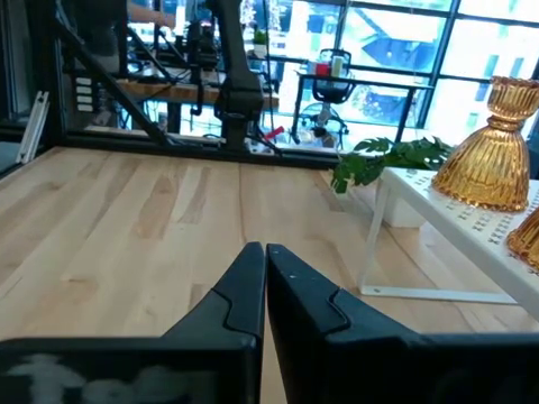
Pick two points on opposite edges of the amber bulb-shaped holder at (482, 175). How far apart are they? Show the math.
Actual size ≈ 9.3 cm
Edge pixels: (477, 206), (504, 77)
Size in the image = √((504 − 477)² + (206 − 77)²) = 132 px
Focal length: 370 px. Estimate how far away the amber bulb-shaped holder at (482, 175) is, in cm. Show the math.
Distance = focal length × actual size / size in the image = 370 × 9.3 / 132 = 26.1 cm
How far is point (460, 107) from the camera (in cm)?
359.8
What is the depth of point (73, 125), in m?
0.78
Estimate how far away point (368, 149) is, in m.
0.56
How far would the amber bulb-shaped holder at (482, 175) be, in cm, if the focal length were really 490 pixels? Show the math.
Distance = focal length × actual size / size in the image = 490 × 9.3 / 132 = 34.5 cm
